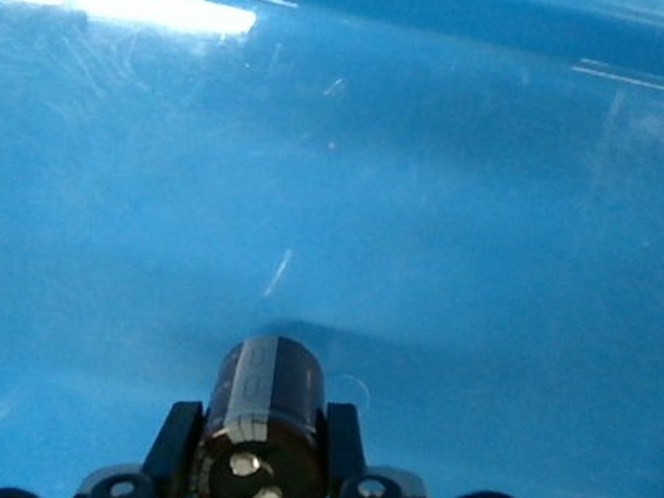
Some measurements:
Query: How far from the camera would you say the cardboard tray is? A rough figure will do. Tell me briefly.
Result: This photo doesn't show any cardboard tray.
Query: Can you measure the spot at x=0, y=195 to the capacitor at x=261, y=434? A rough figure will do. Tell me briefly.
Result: The distance separating the spot at x=0, y=195 and the capacitor at x=261, y=434 is roughly 4 inches.
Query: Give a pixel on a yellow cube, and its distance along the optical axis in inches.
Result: I can't see the yellow cube here.
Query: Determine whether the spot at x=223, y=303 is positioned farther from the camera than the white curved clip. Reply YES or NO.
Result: I can't see the white curved clip here.
